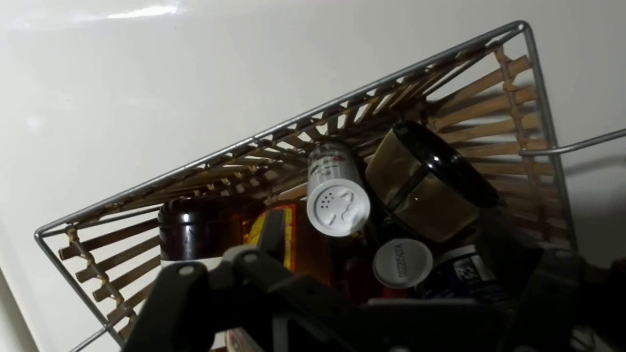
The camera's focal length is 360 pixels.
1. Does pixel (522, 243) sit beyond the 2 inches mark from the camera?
yes
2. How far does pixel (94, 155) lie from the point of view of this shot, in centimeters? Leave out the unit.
32.5
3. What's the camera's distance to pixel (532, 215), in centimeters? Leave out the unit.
25.5
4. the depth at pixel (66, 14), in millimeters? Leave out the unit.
287
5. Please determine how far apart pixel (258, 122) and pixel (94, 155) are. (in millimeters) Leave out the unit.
153
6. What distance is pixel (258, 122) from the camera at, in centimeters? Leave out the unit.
31.5
